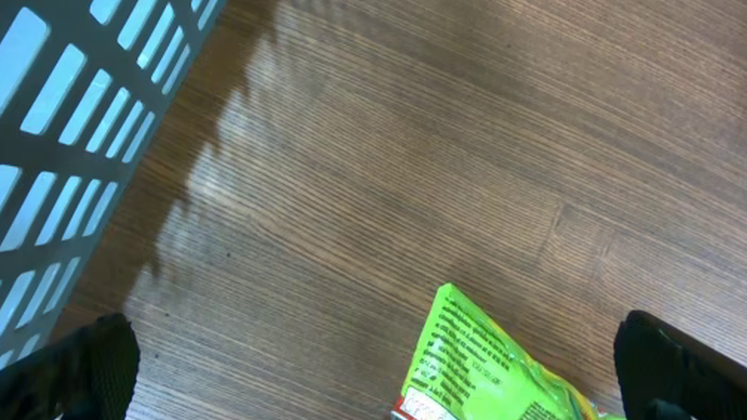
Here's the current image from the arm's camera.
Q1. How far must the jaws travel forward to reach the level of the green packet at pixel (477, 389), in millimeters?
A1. Roughly 104 millimeters

